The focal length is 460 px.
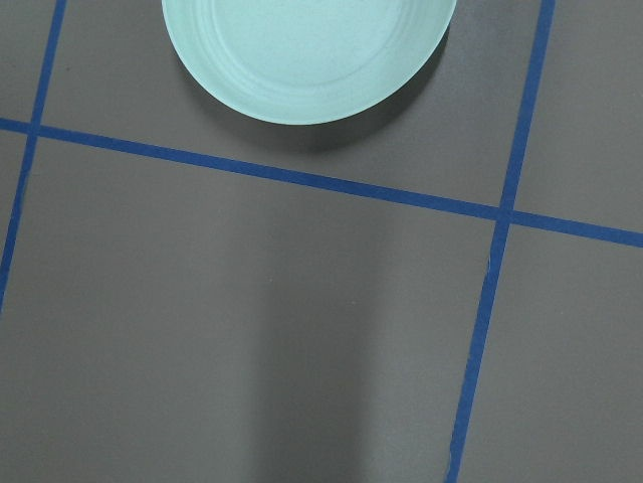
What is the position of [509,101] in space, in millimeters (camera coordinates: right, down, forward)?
(144, -106, 353)

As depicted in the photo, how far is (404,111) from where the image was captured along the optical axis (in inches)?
14.35

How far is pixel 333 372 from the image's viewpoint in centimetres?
37.0

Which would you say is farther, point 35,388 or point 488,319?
point 35,388

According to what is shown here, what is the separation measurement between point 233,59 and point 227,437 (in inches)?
12.10

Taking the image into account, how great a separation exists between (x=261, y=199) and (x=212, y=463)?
22.1 cm

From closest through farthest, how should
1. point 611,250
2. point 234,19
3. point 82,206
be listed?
point 611,250, point 234,19, point 82,206

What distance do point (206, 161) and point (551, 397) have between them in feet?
1.07

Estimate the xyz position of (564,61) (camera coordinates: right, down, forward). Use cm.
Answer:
(18.3, -13.4, 34.9)

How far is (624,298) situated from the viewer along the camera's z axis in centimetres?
34.0

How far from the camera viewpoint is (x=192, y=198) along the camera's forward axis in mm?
389

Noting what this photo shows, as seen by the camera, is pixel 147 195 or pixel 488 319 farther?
pixel 147 195

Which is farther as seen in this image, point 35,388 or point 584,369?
point 35,388

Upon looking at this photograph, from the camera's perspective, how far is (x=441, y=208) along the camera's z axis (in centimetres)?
35.9

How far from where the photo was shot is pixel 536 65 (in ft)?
1.15

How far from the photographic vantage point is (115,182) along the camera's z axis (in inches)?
15.71

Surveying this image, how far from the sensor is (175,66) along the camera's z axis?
39.4 cm

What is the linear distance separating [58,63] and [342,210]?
0.28m

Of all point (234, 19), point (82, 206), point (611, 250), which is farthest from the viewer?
point (82, 206)

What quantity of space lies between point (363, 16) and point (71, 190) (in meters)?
0.29

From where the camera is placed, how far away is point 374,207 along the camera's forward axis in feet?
1.20

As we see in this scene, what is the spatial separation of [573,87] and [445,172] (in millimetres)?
113

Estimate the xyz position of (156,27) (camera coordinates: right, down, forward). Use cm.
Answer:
(-14.2, -18.2, 39.7)
